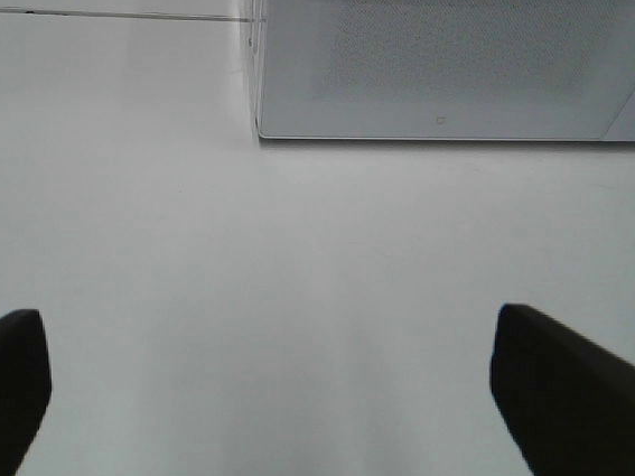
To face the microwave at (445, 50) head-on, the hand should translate 14.6 cm to the right and 2.8 cm up.
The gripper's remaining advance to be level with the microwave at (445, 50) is 37.2 cm.
